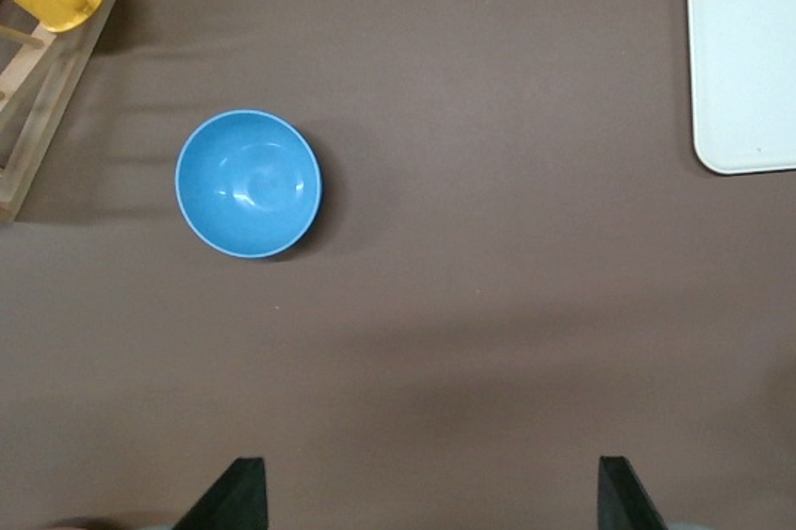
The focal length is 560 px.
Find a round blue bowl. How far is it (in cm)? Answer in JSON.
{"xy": [247, 177], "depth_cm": 54.7}
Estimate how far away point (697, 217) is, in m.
0.554
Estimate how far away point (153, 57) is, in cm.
54.8
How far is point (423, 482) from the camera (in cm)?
58.9
